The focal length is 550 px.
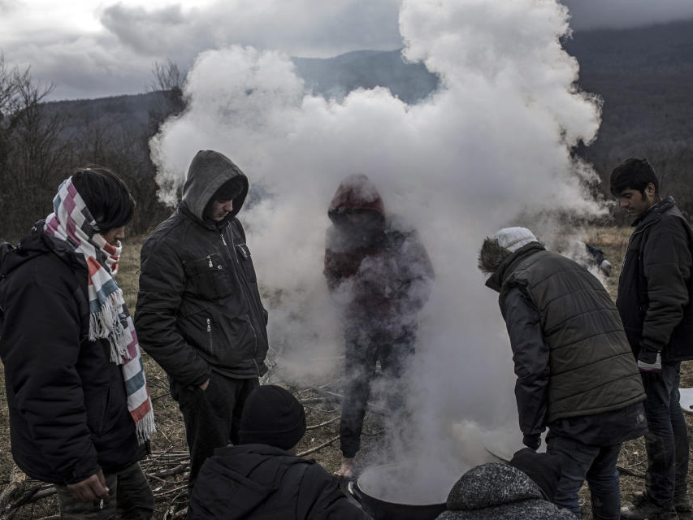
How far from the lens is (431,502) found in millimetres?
3404

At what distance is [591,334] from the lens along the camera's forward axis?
269 cm

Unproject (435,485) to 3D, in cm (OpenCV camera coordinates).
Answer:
(57, 144, 351)

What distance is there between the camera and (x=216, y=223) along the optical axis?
3.28 metres

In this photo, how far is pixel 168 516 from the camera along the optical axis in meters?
3.52

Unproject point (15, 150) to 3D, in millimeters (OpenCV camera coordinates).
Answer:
(-10765, -3558, 18140)

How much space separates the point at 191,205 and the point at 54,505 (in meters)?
2.32

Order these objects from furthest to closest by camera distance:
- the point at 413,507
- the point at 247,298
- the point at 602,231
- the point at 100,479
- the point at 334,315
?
1. the point at 602,231
2. the point at 334,315
3. the point at 247,298
4. the point at 413,507
5. the point at 100,479

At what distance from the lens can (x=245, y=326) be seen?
322cm

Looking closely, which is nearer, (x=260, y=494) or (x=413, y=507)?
(x=260, y=494)

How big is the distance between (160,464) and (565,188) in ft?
12.8

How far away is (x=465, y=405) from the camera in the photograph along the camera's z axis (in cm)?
420

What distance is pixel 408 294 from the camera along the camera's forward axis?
4.32 meters

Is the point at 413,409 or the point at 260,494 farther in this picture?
the point at 413,409

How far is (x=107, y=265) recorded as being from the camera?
99.4 inches

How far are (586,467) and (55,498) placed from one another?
345cm

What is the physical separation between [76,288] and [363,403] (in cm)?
240

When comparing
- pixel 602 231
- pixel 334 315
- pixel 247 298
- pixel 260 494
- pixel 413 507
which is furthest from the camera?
pixel 602 231

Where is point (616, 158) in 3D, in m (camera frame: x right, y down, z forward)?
(22.14, -8.30, 44.88)

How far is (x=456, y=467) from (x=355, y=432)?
0.80 metres

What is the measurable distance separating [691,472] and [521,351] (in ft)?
8.74

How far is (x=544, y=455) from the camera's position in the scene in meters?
1.97

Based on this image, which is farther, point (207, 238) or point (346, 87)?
point (346, 87)
